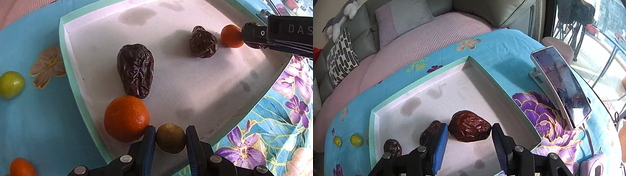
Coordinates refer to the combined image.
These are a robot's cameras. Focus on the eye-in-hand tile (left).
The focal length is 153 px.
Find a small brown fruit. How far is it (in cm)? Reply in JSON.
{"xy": [170, 138], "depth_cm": 10.9}
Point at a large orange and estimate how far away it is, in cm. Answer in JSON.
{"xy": [126, 118], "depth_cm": 11.0}
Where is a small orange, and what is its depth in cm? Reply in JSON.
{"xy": [232, 36], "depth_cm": 18.4}
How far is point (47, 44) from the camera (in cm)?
17.7
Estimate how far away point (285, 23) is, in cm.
7.7
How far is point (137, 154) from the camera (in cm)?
8.4
